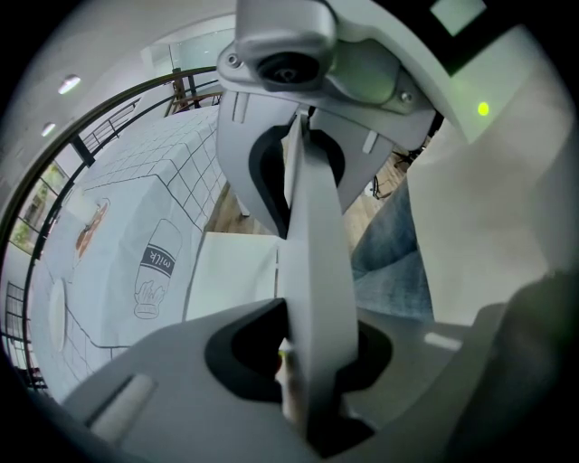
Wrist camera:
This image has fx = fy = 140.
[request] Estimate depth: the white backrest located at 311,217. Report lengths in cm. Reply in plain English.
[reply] The scene depth at the white backrest located at 311,217 is 7.1 centimetres.
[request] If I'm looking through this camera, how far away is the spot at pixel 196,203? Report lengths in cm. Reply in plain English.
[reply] The distance from the camera to the spot at pixel 196,203 comes out to 31.9 centimetres.
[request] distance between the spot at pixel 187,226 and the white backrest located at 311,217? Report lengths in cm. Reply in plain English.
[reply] The segment joining the spot at pixel 187,226 and the white backrest located at 311,217 has a length of 34.8 centimetres.
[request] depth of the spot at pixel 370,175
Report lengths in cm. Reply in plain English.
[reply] The spot at pixel 370,175 appears at a camera distance of 7.2 centimetres.
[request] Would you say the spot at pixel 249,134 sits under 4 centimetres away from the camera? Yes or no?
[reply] no
